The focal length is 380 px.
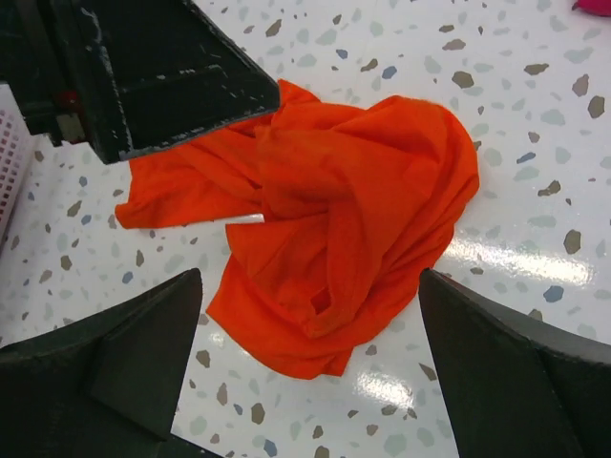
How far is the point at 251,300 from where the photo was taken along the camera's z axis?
0.367 m

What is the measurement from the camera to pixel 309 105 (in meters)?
0.350

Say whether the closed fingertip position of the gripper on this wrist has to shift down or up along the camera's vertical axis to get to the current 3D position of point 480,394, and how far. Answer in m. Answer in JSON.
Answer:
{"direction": "down", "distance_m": 0.023}

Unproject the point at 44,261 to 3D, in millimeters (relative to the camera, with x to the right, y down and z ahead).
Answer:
(-335, 34, 462)

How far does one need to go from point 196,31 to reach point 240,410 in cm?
33.1

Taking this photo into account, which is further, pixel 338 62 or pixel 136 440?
pixel 338 62

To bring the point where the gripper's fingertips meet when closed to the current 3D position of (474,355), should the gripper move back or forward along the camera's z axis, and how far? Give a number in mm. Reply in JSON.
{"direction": "back", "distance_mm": 50}

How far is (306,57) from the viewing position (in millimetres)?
405

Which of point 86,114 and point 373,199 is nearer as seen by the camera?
point 86,114

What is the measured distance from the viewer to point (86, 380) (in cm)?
7.4

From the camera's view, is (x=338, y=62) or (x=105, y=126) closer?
(x=105, y=126)

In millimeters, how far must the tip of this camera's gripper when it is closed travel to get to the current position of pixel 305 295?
194

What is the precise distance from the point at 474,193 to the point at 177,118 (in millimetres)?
256

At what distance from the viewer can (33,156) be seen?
50.1 centimetres

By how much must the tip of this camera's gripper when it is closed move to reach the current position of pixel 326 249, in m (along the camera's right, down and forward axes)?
(0.013, -0.006, 0.169)

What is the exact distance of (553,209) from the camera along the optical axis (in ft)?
1.025

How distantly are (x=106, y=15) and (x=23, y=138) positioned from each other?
499mm

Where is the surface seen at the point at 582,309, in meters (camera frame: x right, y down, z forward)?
(0.214, 0.059, 0.294)

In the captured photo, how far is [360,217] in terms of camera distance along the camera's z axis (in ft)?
0.987

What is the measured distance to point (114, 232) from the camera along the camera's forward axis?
1.442 ft

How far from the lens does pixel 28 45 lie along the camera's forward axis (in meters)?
0.117

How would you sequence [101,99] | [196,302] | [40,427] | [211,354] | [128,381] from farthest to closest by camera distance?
[211,354] > [196,302] > [101,99] > [128,381] > [40,427]

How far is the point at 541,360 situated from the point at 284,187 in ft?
0.844

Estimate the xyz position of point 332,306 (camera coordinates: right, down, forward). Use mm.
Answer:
(16, 59, 311)

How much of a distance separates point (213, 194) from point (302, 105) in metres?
0.135

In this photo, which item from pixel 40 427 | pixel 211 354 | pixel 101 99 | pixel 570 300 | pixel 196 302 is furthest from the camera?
pixel 211 354

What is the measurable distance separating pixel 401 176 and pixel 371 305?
11.4cm
